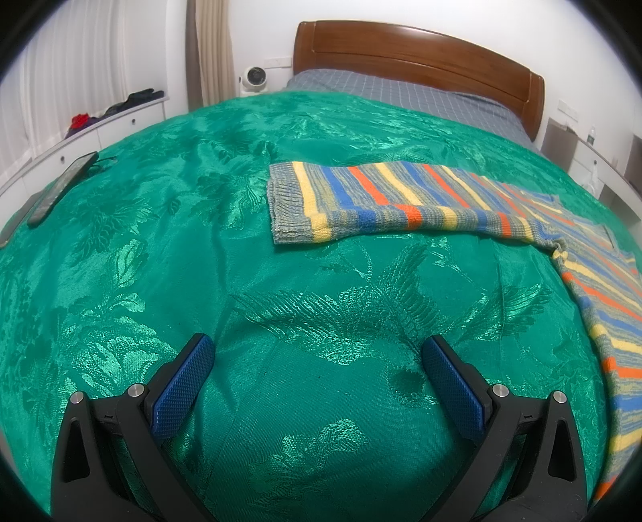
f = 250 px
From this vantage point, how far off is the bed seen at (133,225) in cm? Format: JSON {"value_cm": 13.3}
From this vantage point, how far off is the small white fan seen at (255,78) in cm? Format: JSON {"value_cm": 146.1}
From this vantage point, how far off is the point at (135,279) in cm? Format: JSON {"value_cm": 10.4}
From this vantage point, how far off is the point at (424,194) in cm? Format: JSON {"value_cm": 17.6}
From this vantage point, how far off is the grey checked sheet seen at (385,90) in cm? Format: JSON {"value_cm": 101.5}
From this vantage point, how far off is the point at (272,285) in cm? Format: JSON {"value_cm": 11.0}
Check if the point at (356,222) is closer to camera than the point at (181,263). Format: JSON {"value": false}
